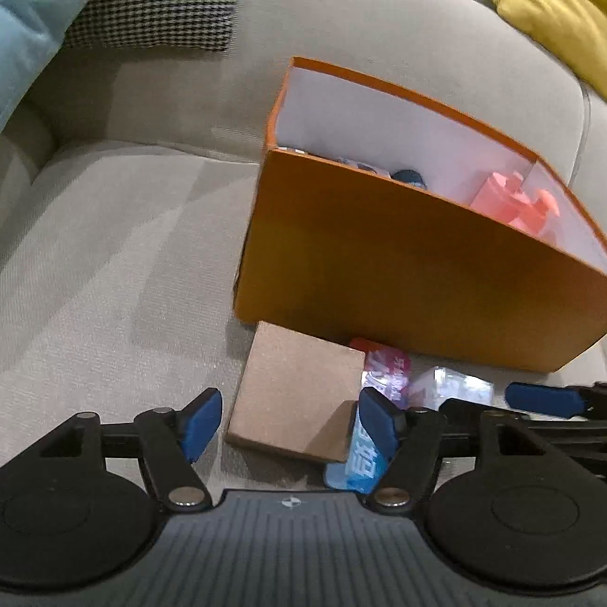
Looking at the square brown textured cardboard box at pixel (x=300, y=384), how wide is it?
Best guess: 0.046 m.
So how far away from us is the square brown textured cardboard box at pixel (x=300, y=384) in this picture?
The camera is 0.140 m from the square brown textured cardboard box at pixel (x=300, y=384).
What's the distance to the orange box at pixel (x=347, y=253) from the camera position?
Somewhere near 0.153 m.
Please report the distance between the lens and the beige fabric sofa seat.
Depth: 0.211 m.
